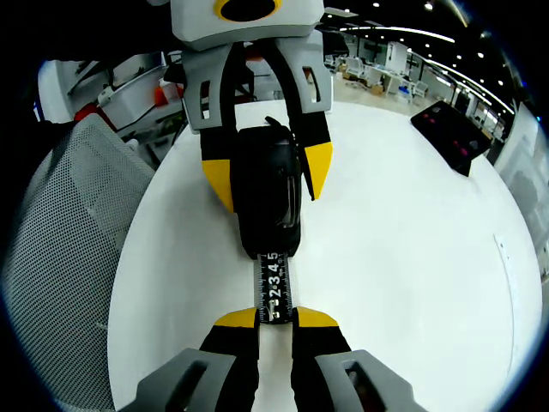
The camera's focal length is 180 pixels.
Query: I'm curious how wide the tape measure at [273, 275] is. [mm] Format: JSON
Result: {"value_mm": 22}
